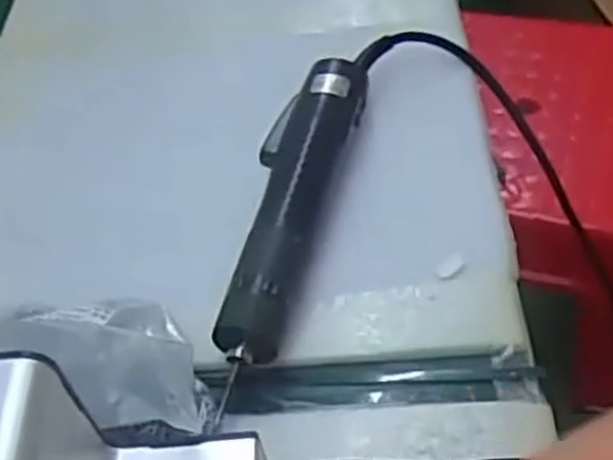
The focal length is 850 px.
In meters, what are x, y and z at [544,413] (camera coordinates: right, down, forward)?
(0.111, 0.085, 0.391)

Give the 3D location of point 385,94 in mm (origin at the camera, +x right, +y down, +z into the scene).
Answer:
(50, -85, 530)

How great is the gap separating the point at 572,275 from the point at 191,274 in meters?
0.34

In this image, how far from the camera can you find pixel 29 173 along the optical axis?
62.3cm

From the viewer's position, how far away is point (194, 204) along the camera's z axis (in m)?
0.63

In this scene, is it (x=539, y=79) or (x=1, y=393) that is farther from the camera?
(x=539, y=79)

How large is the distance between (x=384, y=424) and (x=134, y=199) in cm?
31.5

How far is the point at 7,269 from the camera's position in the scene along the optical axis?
24.55 inches

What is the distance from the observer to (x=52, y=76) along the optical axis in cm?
63.0

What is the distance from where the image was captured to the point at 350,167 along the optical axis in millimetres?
490

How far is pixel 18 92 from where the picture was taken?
2.027 feet

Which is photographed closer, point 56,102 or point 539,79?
point 56,102

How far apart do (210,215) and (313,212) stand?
19.4 centimetres

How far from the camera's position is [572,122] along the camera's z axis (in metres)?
0.87

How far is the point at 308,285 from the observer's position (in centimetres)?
43.7

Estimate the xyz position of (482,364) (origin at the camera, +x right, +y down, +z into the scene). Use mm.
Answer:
(86, 65, 410)

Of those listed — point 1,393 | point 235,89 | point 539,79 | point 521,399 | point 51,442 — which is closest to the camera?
point 1,393

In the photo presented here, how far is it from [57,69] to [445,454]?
16.40 inches

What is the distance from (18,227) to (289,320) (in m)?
0.28

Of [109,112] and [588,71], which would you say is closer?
[109,112]

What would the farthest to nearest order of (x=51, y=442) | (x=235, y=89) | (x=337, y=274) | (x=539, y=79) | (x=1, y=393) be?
(x=539, y=79) > (x=235, y=89) > (x=337, y=274) > (x=51, y=442) > (x=1, y=393)

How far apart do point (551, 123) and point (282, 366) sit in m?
0.54

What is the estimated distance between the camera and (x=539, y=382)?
1.306 ft
